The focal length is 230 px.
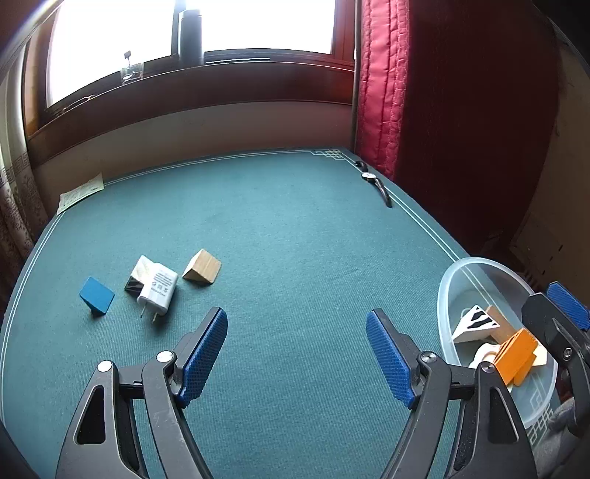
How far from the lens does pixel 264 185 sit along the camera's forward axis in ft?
1.24

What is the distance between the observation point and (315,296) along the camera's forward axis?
0.22m

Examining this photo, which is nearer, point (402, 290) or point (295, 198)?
point (402, 290)

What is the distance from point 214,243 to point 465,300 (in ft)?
1.04

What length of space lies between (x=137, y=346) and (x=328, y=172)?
422 millimetres

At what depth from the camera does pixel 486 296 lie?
8.69 inches

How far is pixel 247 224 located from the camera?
0.29m

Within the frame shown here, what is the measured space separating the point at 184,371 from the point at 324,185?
0.37 m

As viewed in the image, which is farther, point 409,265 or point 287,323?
point 409,265

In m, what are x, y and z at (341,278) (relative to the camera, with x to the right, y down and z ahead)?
(0.050, 0.029, 0.239)

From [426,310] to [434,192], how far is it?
0.40 m

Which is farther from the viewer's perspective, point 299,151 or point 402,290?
point 299,151

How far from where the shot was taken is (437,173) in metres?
0.44

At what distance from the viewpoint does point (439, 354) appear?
17.0 cm

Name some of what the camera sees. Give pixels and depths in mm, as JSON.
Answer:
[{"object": "charger", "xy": [158, 286], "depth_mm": 183}]

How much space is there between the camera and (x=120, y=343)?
0.16 meters

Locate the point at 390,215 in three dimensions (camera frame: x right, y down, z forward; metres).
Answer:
(0.151, -0.056, 0.336)

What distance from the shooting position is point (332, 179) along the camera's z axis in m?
0.41
